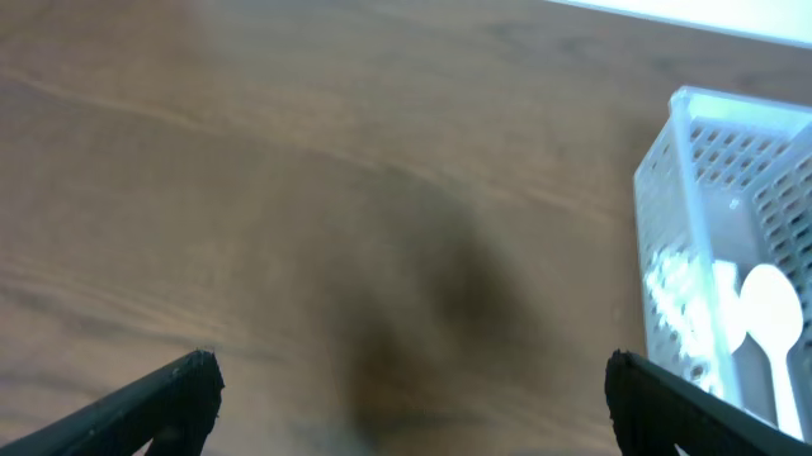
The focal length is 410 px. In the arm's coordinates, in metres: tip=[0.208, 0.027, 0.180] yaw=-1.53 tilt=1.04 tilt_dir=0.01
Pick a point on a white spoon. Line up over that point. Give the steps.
White spoon: at (770, 303)
Spot straight below the gripper: (389, 450)
Offset right in the image ~ 0.274 m
Offset up in the image ~ 0.095 m
Image right, in the arm's axes = (cos(yaw), sin(yaw)) = (cos(-1.53), sin(-1.53)) = (0.041, -0.999)
Image up, in the arm's axes = (-sin(yaw), cos(yaw)) = (0.999, 0.041)
Move = offset right * image right + offset up * image up = 0.274 * (0.041, -0.999) + 0.095 * (0.999, 0.041) = (0.106, -0.270) m
New position = tip + move = (0.208, 0.027) + (0.106, -0.270) = (0.314, -0.243) m
Distance to move = sqrt(0.106**2 + (-0.270)**2) = 0.290 m
Already lined up (within 0.02 m)? 0.290 >= 0.02, so no
